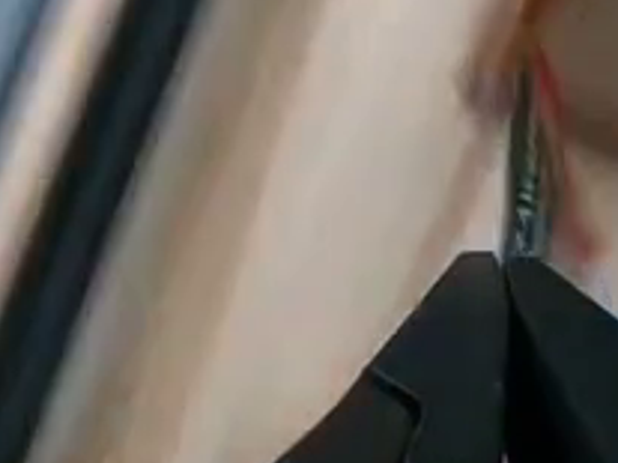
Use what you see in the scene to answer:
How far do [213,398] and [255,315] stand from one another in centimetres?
2.7

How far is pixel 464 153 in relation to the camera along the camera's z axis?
275 millimetres

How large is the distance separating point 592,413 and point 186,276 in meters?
0.23

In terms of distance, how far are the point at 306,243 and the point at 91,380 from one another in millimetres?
76

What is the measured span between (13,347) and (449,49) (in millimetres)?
152

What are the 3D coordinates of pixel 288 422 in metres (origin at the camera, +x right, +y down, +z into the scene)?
(-0.005, 0.054, 0.287)

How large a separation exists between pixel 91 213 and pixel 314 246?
0.06m

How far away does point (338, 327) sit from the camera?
284 millimetres

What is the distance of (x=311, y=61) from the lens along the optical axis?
0.935 feet

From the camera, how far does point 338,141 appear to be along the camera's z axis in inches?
11.16

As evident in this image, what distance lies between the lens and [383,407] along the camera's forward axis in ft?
0.23

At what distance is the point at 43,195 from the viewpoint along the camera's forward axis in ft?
0.94

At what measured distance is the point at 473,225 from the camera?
0.900ft

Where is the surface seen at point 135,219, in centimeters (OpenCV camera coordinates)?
(-5.0, -0.4, 29.7)

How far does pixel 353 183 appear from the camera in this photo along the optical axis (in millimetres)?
283

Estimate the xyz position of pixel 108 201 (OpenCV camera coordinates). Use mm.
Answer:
(-56, -9, 288)

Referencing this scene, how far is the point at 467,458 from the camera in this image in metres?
0.06

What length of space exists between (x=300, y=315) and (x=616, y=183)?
98 mm
